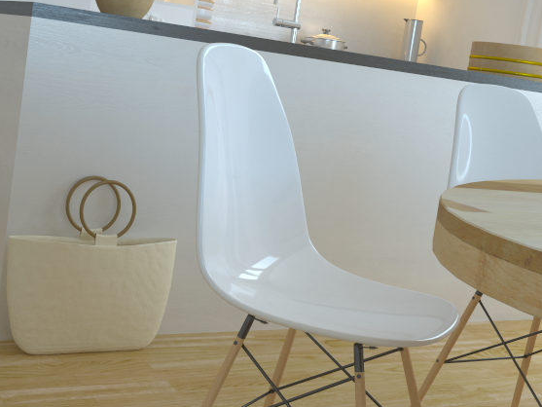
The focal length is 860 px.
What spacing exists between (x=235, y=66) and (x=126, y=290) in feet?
3.27

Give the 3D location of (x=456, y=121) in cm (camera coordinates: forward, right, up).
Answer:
(217, 46, 21)

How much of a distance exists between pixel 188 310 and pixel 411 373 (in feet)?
3.93

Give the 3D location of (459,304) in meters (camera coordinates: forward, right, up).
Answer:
(3.37, 0.72, -0.38)

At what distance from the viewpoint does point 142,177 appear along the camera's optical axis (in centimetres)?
254

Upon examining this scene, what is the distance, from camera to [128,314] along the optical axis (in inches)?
96.7

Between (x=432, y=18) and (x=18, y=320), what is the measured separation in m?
4.31

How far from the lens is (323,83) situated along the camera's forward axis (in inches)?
111

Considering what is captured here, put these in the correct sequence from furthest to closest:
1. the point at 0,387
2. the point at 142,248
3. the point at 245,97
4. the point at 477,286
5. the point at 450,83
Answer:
the point at 450,83
the point at 142,248
the point at 0,387
the point at 245,97
the point at 477,286

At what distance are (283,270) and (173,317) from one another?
1060 mm

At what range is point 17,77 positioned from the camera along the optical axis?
2.35 meters

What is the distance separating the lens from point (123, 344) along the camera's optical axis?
248 cm

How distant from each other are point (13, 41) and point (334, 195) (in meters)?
1.18

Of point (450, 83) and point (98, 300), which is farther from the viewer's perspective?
point (450, 83)

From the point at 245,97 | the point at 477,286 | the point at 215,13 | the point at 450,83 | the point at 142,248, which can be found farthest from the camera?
the point at 215,13

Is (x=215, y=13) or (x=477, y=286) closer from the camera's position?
(x=477, y=286)

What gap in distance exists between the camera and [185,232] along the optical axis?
2661 mm

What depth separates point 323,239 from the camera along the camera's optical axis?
295 cm

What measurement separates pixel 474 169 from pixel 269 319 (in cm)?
100

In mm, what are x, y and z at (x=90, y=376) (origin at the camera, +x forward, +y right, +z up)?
(2273, -473, -453)

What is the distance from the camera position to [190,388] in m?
2.30

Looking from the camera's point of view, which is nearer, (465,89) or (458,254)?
(458,254)

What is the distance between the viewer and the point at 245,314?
285cm
